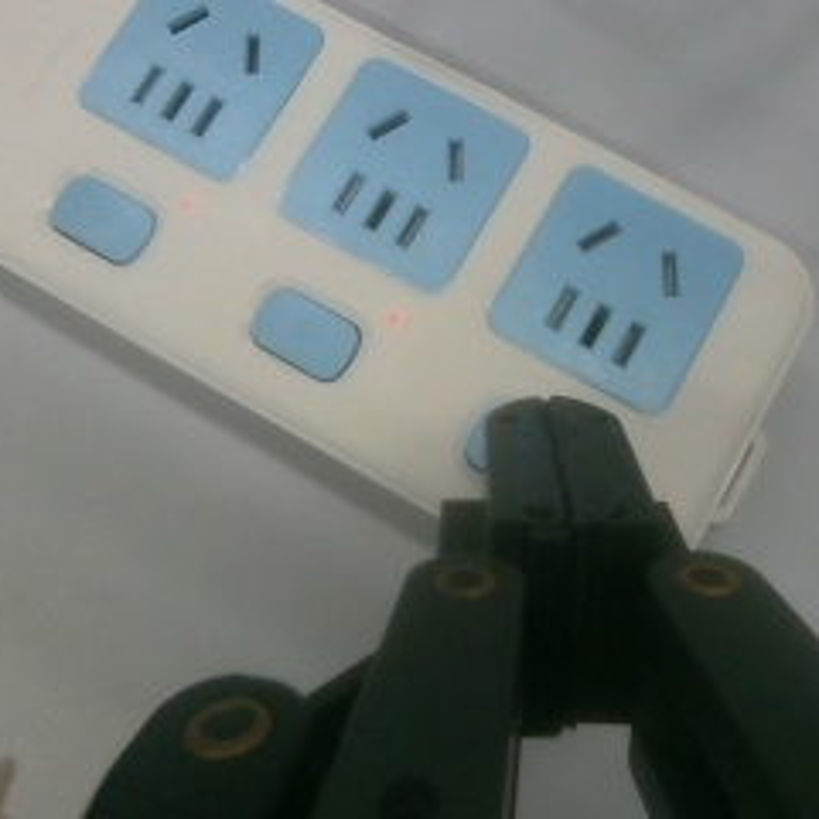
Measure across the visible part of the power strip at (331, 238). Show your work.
Physical size ≈ 7.0 cm
Opposite edges: (244, 405), (425, 60)
Apparent size = √((425 − 244)² + (405 − 60)²) = 390 px
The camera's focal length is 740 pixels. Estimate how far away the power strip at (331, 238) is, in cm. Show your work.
Distance = focal length × physical size ÷ apparent size = 740 × 7.0 ÷ 390 = 13.3 cm
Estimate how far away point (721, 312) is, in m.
0.127
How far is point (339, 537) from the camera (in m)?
0.151
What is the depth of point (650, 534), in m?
0.078
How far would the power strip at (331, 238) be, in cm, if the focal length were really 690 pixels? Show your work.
Distance = focal length × physical size ÷ apparent size = 690 × 7.0 ÷ 390 = 12.4 cm
